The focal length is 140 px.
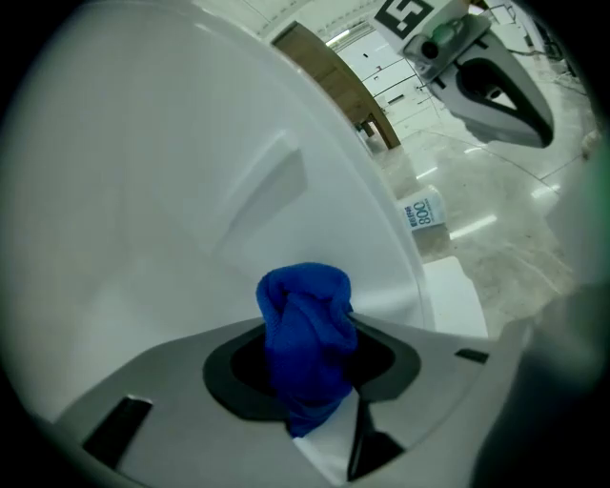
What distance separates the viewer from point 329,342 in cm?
7.2

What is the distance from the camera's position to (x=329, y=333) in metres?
0.076

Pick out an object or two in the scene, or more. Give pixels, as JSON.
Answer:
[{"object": "blue cloth", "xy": [308, 334]}]
